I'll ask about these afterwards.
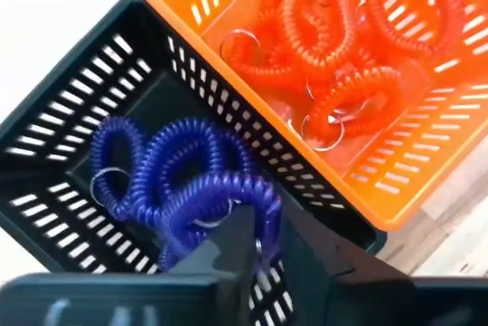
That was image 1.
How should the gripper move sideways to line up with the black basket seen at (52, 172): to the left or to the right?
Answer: left
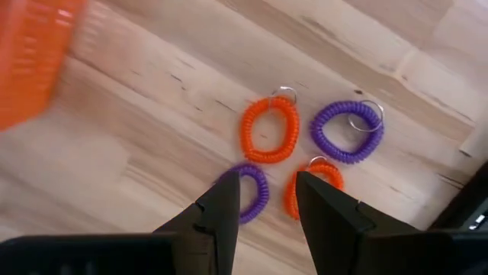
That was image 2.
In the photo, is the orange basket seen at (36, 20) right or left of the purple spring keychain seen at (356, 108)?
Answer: left
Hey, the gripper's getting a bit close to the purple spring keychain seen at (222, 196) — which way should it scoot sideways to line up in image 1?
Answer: left
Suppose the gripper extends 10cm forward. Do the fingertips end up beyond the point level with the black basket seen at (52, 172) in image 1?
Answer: yep
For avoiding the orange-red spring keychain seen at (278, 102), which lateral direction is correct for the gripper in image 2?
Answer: left
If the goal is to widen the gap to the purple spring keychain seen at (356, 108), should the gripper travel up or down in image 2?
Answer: down
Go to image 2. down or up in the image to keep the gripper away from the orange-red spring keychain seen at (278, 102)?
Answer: down
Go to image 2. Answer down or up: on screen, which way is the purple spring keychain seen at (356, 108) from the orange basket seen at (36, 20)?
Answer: down
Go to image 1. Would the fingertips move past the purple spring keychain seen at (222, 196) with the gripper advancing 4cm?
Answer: yep
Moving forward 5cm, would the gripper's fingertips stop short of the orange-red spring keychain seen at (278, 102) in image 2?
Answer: yep
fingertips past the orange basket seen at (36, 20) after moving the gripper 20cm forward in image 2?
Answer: yep
